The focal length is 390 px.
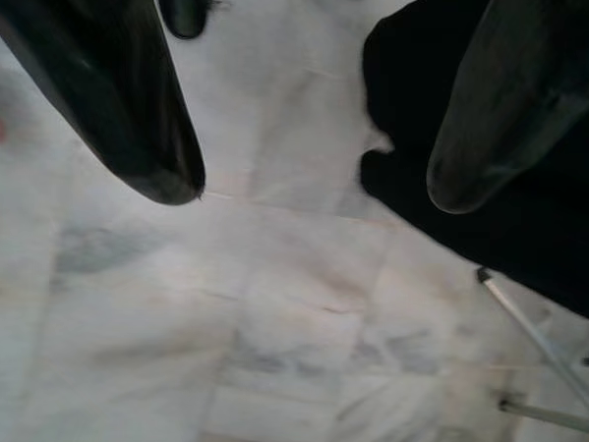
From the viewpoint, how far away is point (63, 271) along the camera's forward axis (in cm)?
61.7

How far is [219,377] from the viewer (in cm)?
76.6

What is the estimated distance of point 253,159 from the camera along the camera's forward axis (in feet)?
2.153

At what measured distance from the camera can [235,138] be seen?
63.6cm

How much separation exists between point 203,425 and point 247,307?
0.277 m

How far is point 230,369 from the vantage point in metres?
0.768

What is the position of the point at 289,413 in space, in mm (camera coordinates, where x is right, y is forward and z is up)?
(-11, 841, -418)

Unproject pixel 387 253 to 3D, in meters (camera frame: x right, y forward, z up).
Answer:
(0.195, 0.813, -0.069)

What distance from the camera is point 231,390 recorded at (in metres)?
0.783

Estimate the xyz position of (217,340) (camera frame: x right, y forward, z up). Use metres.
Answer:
(-0.145, 0.738, -0.227)

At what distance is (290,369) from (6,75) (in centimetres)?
69.5

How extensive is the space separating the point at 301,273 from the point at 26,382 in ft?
1.641

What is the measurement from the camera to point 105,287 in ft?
2.110

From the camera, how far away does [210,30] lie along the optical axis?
22.78 inches

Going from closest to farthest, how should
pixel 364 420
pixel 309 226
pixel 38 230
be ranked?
pixel 38 230
pixel 309 226
pixel 364 420

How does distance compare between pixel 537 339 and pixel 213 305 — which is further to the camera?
pixel 537 339

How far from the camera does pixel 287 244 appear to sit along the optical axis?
72.7 centimetres

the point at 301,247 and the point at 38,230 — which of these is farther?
the point at 301,247

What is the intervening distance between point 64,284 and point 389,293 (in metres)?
0.614

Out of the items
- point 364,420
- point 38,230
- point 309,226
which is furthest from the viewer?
point 364,420

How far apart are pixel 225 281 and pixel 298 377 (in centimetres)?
28.6

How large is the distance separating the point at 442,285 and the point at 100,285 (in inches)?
27.39

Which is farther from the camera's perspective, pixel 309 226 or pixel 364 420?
pixel 364 420
